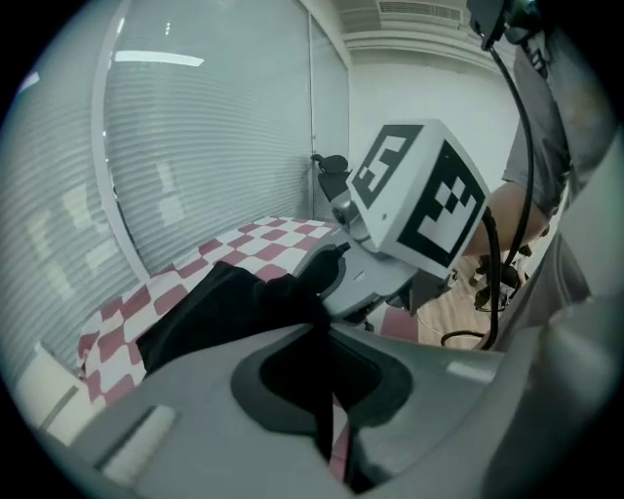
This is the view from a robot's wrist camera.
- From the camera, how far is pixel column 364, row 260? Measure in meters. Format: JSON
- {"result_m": 0.118}
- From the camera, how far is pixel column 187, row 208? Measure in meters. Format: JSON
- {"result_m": 0.370}
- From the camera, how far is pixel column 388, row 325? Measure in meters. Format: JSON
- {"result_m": 0.198}
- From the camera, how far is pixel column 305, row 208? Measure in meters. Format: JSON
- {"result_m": 1.061}
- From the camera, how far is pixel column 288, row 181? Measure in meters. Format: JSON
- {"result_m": 0.804}
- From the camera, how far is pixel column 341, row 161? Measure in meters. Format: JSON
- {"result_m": 1.027}
